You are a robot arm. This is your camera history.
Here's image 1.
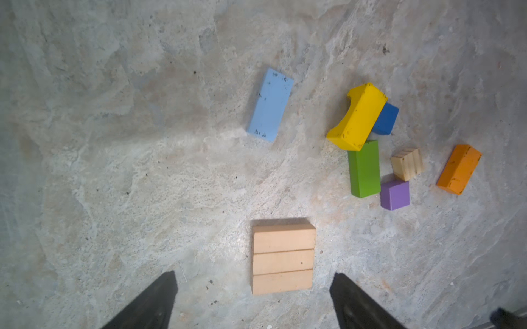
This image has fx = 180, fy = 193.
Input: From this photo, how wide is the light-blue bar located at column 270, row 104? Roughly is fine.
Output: 29 millimeters.
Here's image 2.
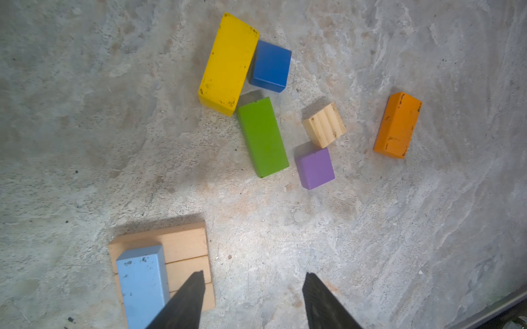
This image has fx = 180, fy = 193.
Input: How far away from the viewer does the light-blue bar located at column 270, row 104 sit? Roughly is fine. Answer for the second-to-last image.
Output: 182 millimeters.
